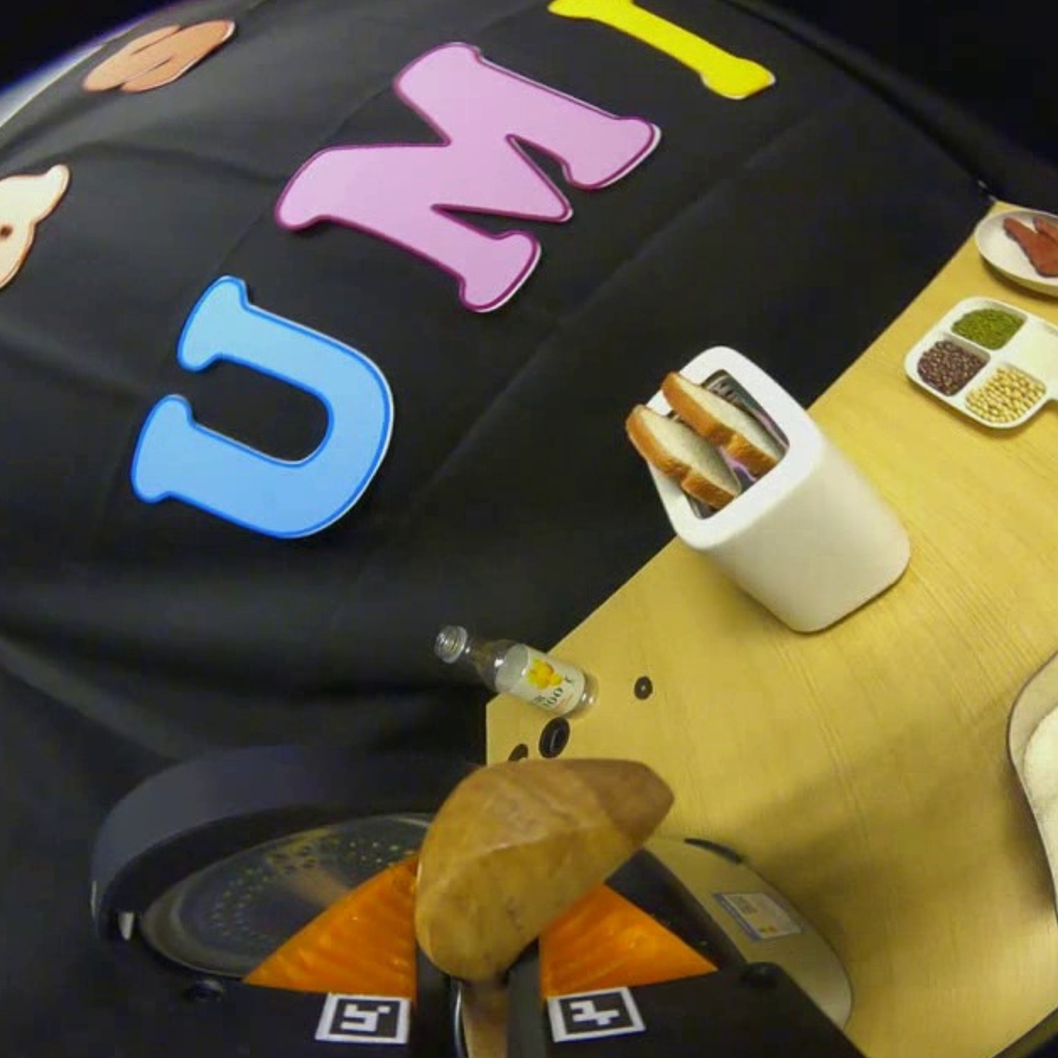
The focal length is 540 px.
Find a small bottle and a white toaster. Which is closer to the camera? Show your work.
Small bottle: at (520, 670), depth ≈ 57.8 cm
White toaster: at (795, 522), depth ≈ 28.6 cm
Compare the depths: 28.6 < 57.8
Answer: white toaster
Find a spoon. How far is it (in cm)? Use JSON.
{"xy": [527, 859], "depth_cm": 7.6}
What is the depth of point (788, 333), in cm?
48.3
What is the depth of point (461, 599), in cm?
70.8
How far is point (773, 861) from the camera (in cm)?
31.4
